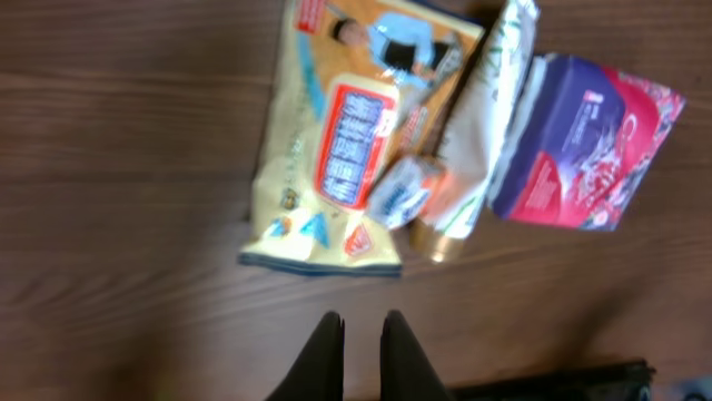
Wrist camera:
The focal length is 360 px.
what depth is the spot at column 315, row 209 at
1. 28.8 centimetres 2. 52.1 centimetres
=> 1
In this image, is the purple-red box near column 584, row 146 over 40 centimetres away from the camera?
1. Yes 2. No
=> 2
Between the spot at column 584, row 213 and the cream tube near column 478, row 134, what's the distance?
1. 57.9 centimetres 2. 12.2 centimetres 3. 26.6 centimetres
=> 2
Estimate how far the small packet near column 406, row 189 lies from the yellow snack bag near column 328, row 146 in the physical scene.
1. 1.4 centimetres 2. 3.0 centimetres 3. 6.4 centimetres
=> 3
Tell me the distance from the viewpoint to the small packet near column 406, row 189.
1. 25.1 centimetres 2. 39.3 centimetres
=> 1
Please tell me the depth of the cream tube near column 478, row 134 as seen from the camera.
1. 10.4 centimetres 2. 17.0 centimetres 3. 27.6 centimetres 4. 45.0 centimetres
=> 3
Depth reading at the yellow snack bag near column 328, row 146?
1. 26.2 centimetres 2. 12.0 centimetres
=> 1
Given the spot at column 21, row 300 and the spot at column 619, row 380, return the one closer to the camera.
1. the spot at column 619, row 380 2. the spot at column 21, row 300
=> 2
